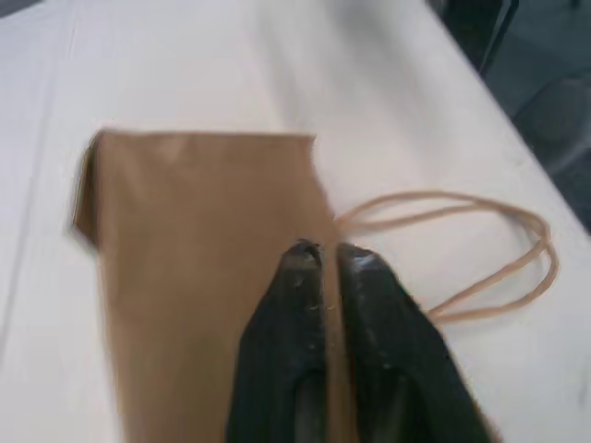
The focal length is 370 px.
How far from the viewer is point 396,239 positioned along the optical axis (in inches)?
8.45

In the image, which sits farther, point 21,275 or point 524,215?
point 21,275

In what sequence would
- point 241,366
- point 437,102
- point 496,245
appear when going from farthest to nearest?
point 437,102, point 496,245, point 241,366

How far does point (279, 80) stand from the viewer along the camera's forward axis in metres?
0.304

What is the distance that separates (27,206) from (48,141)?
2.88 inches

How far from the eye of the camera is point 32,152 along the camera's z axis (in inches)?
13.78

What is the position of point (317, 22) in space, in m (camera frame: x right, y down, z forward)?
(0.020, -0.181, 0.324)

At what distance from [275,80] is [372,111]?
0.299ft

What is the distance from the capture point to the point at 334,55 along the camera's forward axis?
11.84 inches

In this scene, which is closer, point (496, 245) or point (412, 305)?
point (412, 305)

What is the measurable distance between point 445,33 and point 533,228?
7.04 inches

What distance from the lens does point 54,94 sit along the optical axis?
38.5 centimetres

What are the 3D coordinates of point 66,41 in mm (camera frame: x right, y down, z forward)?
(-272, -217, 428)

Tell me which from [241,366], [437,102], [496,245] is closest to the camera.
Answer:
[241,366]

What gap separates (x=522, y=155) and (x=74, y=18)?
516 millimetres

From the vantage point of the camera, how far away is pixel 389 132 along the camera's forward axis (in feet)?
0.833

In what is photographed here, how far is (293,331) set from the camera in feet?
0.205

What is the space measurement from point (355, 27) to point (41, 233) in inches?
12.43

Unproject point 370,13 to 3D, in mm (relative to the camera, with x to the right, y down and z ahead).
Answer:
(65, -182, 312)

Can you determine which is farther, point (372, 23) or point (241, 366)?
point (372, 23)

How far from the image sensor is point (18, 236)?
30.3cm

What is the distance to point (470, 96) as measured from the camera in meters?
0.253

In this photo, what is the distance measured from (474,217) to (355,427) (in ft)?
0.576
